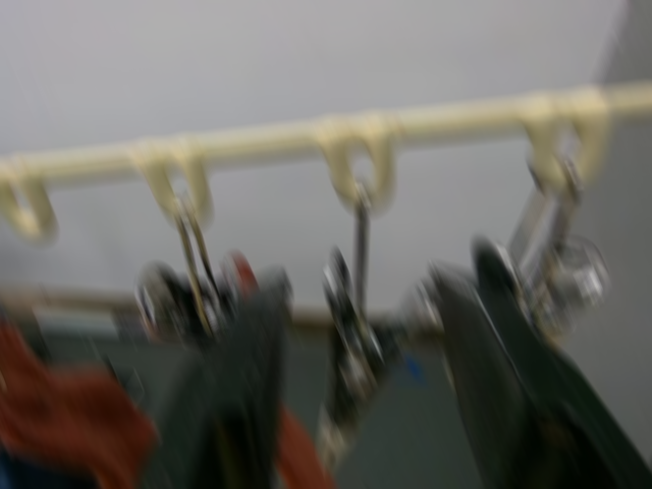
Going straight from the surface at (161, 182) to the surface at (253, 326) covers 4.7 centimetres.
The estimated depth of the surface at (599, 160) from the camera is 9.0 centimetres.
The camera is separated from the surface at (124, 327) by 118.6 centimetres.
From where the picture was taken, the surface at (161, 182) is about 9.8 centimetres away.
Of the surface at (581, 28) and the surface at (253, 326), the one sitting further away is the surface at (581, 28).
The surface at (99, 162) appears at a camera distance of 10.1 centimetres.
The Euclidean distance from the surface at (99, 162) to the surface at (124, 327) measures 124.4 centimetres.
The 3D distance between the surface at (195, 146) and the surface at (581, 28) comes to 76.0 centimetres.
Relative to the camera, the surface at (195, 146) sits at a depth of 9.6 centimetres.
